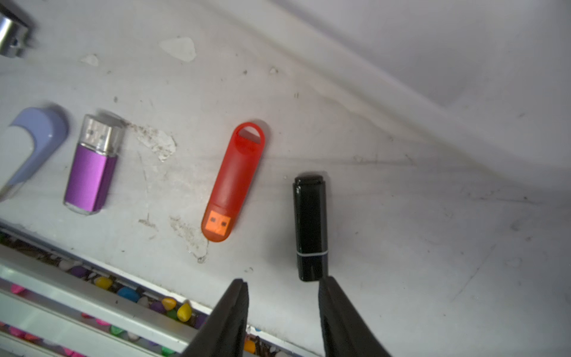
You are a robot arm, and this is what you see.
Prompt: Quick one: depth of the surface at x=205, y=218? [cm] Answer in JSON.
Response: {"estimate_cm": 10.9}

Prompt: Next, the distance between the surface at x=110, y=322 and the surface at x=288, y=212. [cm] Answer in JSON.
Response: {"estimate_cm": 13.6}

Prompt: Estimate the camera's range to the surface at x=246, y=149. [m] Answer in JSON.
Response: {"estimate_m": 0.104}

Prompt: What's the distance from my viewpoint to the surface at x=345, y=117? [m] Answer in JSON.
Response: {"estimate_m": 0.107}

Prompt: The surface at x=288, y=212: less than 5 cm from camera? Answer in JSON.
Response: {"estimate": false}

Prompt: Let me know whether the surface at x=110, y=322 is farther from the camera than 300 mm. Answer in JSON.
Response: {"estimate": false}

